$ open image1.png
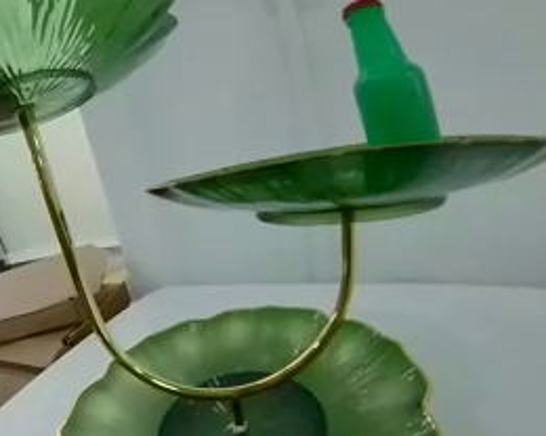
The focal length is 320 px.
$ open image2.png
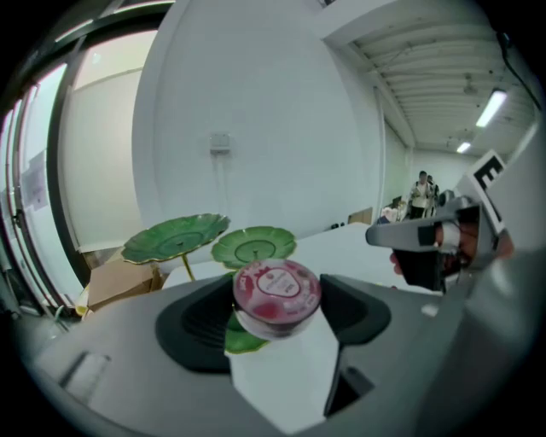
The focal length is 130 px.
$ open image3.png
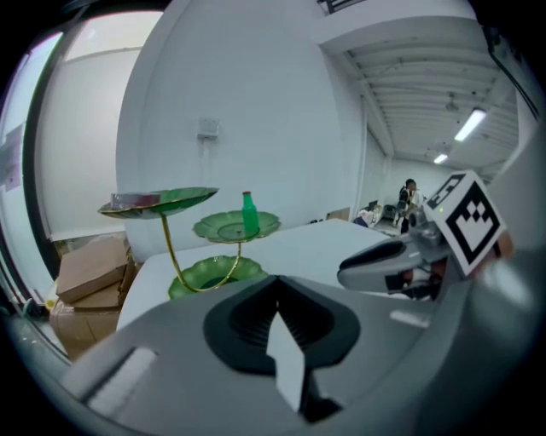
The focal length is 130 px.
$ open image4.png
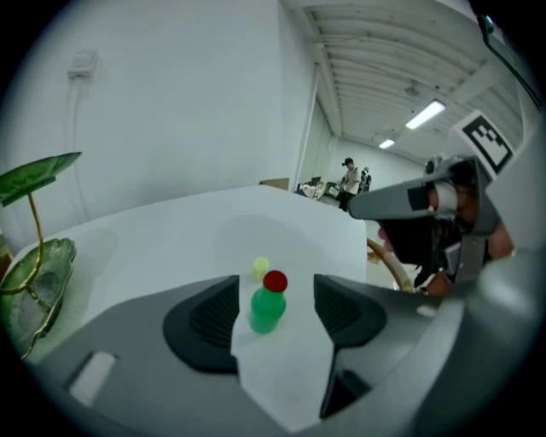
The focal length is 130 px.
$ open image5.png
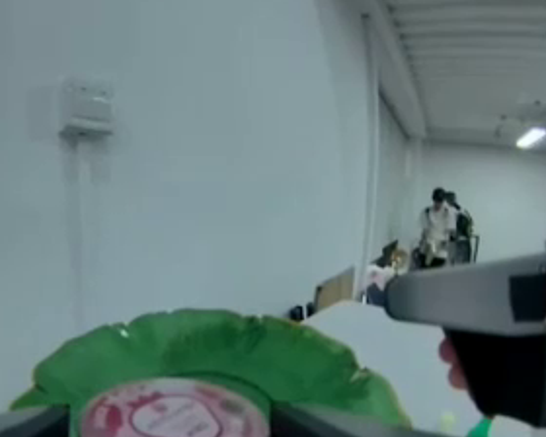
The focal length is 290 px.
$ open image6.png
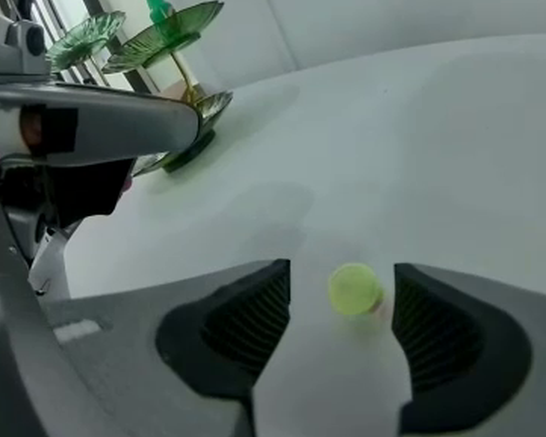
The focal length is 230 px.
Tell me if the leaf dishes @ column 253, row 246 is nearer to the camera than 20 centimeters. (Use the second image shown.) no
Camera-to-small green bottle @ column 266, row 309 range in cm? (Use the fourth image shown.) 9.2 centimeters
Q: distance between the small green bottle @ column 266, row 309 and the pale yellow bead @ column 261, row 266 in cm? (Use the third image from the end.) 8.0 centimeters
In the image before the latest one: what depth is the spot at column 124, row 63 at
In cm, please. 46.7 centimeters
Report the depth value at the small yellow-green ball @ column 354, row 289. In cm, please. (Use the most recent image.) 9.9 centimeters
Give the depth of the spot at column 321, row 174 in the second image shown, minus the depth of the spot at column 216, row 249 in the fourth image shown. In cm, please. 59.4 centimeters
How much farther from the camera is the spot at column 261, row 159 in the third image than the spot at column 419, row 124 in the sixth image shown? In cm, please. 48.6 centimeters
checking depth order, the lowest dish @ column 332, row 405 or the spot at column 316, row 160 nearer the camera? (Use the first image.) the spot at column 316, row 160
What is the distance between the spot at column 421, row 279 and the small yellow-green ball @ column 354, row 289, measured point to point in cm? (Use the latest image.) 3.0 centimeters
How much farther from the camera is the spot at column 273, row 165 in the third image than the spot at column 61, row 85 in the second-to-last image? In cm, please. 34.5 centimeters
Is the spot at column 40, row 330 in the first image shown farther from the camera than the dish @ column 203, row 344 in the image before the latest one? yes
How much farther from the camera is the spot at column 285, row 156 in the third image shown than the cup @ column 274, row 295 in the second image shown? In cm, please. 67.7 centimeters
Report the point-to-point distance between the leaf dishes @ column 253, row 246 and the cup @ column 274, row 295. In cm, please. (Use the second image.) 26.5 centimeters
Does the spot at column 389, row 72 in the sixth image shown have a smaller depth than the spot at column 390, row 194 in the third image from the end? no
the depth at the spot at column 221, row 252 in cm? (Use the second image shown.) 27.5 centimeters
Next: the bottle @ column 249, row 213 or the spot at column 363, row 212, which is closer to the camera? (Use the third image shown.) the bottle @ column 249, row 213
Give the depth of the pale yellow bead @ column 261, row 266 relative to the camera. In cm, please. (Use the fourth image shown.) 17.1 centimeters
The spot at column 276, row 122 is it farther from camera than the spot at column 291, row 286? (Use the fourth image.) yes
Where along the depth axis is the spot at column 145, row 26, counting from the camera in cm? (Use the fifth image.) 50.1 centimeters
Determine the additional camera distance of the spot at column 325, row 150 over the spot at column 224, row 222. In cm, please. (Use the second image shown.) 60.1 centimeters
